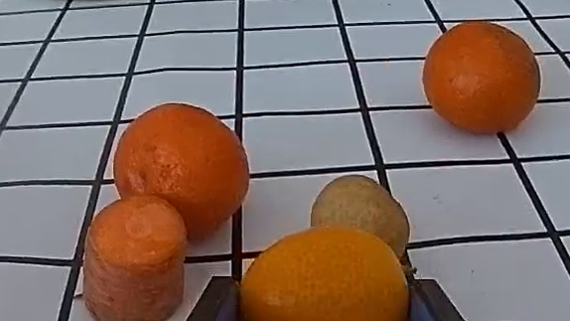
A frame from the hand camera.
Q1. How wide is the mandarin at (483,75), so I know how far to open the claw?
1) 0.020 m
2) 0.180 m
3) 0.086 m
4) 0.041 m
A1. 4

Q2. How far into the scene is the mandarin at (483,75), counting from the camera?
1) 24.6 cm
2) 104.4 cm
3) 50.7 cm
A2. 1

